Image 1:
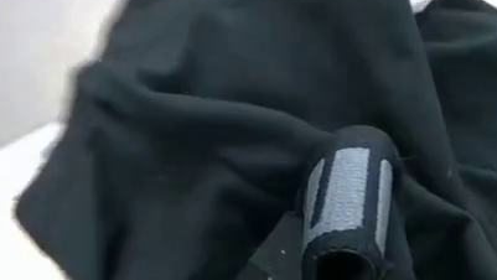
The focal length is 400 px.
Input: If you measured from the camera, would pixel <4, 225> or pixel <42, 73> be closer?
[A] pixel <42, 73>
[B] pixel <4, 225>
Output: B
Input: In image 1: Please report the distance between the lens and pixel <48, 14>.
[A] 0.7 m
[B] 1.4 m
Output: B
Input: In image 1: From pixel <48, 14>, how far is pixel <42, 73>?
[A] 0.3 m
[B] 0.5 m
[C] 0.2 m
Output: C
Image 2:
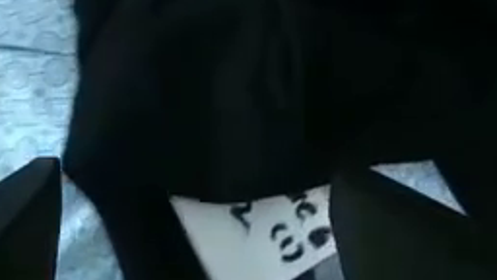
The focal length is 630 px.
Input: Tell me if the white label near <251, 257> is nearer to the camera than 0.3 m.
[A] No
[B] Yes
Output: B
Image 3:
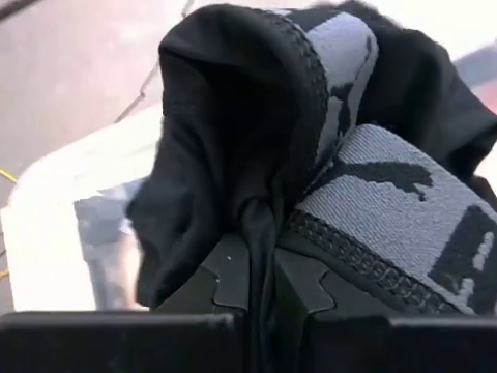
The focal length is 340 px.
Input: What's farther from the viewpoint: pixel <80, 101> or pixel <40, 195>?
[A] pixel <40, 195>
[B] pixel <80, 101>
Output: B
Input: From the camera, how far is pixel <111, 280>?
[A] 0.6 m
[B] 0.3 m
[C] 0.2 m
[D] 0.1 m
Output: B
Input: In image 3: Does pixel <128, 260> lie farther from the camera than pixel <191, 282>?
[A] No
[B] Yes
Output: B
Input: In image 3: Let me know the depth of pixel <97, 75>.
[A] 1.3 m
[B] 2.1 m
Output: A
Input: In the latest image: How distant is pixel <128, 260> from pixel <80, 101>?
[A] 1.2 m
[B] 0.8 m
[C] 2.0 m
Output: A
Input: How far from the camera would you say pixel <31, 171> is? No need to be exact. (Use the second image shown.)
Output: 0.1 m
